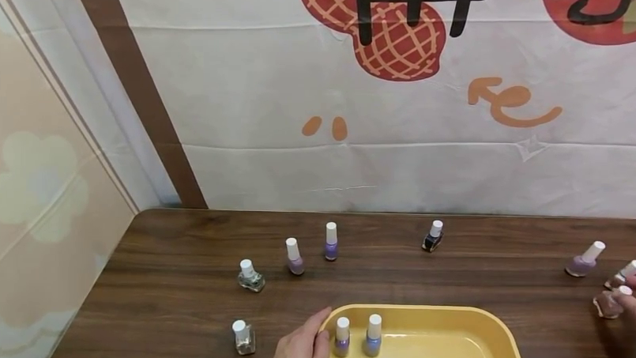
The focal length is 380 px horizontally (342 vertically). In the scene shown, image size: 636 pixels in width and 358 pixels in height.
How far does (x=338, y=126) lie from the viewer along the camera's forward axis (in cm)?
57.5

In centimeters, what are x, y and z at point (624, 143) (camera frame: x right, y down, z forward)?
(48.6, -6.4, 57.0)

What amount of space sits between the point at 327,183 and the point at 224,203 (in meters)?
0.203

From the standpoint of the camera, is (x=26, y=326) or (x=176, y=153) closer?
(x=26, y=326)

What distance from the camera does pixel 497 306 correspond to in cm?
54.7

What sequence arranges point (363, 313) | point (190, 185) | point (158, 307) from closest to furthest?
point (363, 313) < point (158, 307) < point (190, 185)

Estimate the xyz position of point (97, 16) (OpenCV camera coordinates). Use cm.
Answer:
(-25.9, -21.2, 48.3)

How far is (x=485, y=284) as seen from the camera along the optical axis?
579 mm

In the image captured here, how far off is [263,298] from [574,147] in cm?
56.2

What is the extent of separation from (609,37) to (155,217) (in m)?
0.768

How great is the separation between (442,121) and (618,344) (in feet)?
1.416

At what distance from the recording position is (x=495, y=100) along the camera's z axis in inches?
21.05

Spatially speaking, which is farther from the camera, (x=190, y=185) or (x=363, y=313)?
(x=190, y=185)

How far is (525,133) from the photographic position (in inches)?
22.63

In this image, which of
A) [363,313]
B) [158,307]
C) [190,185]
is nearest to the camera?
[363,313]

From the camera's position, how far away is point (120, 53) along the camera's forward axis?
51.5 cm

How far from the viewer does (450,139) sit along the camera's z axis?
0.592 metres

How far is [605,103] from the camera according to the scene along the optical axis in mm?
527

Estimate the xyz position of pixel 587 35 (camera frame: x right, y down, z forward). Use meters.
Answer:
(0.337, -0.199, 0.461)

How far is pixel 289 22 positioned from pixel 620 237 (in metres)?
0.685

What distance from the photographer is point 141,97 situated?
1.841 feet

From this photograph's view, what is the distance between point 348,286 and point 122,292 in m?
0.350
